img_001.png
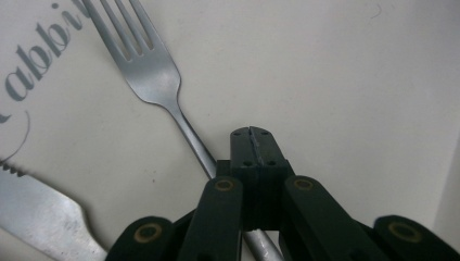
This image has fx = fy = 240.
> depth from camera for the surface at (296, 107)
123 mm
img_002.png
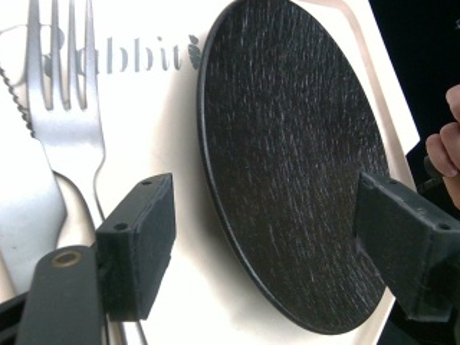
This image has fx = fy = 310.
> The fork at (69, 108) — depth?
119 mm
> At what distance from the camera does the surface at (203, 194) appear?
155 mm
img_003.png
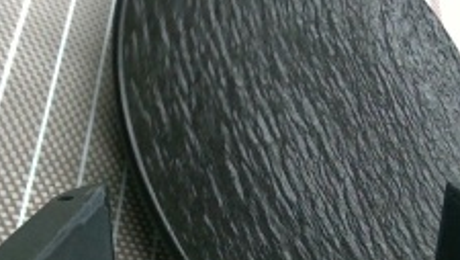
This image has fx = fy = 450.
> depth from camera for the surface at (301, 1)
202 mm
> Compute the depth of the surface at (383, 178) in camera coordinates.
192 mm
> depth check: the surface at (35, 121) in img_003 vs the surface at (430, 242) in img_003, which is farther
The surface at (430, 242) in img_003
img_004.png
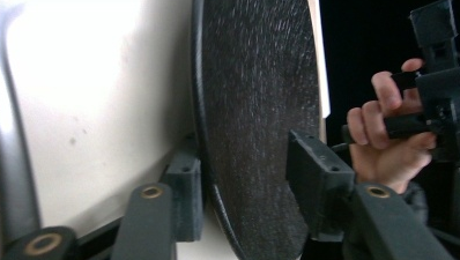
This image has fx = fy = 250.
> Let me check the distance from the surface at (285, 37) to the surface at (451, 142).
144 mm
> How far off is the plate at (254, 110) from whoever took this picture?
148 mm
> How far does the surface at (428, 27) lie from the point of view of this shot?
212 mm
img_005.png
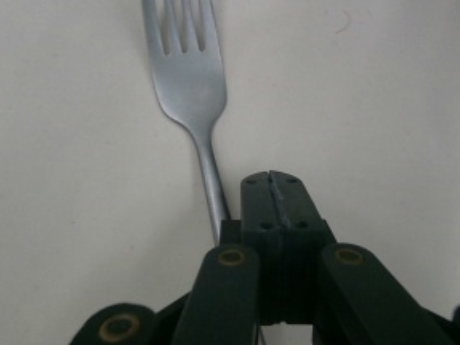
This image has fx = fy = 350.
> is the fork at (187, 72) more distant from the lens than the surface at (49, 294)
Yes
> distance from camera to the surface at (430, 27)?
139 mm
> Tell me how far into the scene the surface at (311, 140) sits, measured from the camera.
122 mm
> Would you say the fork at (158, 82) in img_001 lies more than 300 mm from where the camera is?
No
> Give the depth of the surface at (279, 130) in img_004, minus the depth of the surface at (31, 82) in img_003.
57 mm
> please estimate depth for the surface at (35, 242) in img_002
102 mm
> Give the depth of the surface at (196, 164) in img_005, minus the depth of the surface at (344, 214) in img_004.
45 mm
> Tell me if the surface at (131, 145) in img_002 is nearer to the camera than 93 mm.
No
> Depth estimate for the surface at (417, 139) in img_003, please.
215 mm
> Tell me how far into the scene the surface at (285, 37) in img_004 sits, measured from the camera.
193 mm
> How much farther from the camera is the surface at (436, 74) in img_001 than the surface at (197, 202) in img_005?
25 mm
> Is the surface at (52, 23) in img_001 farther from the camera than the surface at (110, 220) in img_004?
Yes
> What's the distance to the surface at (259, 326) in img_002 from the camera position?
163 mm
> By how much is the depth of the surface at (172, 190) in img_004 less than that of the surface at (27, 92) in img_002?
41 mm
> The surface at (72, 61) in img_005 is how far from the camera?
118 mm
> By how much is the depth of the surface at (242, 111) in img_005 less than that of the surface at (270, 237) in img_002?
36 mm
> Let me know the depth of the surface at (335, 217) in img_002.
216 mm
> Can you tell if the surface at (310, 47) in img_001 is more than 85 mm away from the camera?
Yes
